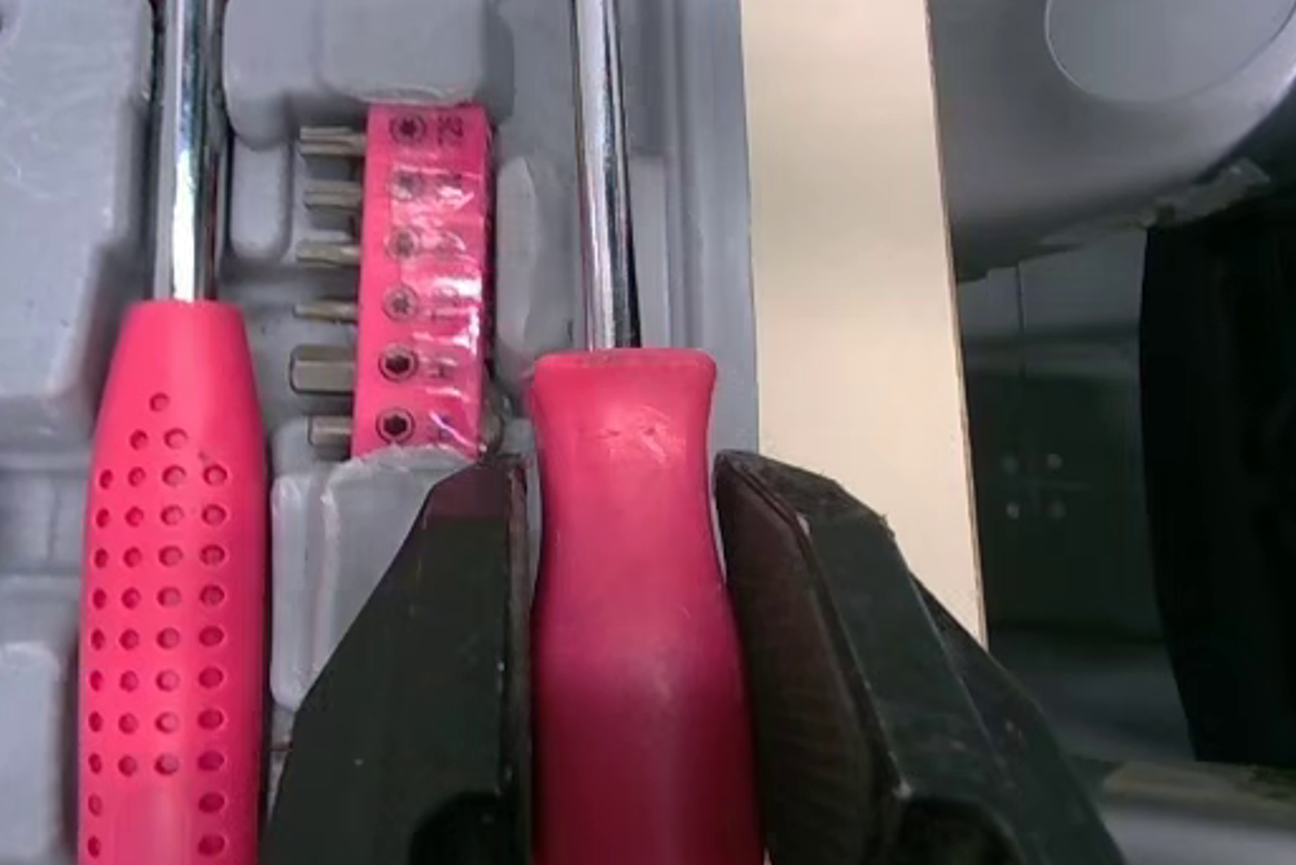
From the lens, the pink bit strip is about 5 inches away.
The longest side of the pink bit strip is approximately 2 inches.
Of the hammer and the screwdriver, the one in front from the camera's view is the screwdriver.
